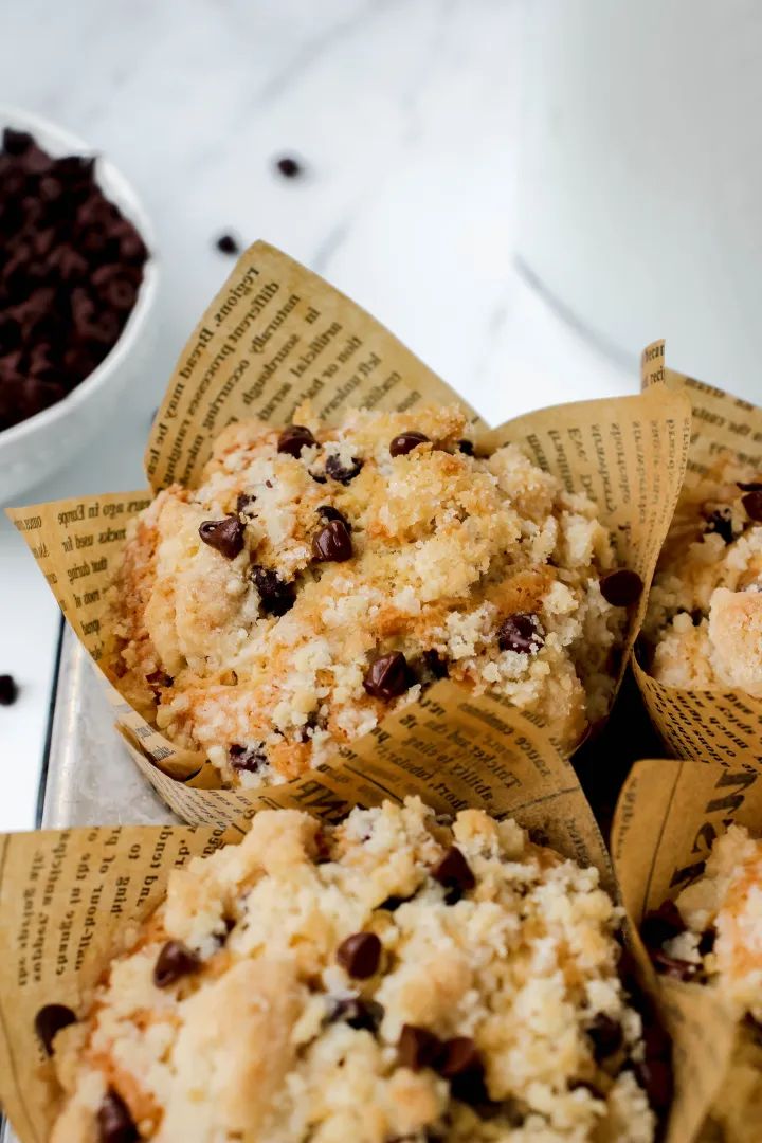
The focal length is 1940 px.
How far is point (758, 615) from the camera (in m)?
0.257
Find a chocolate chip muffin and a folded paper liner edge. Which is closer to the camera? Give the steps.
Chocolate chip muffin: at (361, 588), depth ≈ 25.8 cm
Folded paper liner edge: at (332, 380), depth ≈ 29.8 cm
Compare the depths: 25.8 < 29.8
Closer to the camera: chocolate chip muffin
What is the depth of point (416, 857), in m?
0.240
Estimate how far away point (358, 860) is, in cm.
24.0
